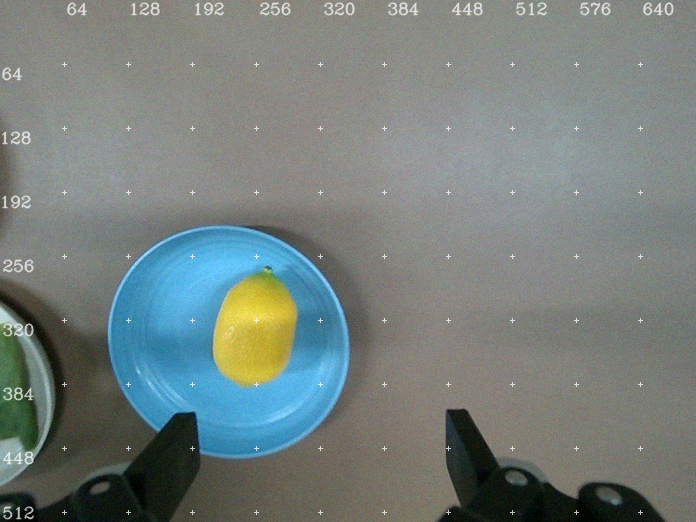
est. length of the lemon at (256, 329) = 9.1 cm
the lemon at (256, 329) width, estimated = 5.8 cm
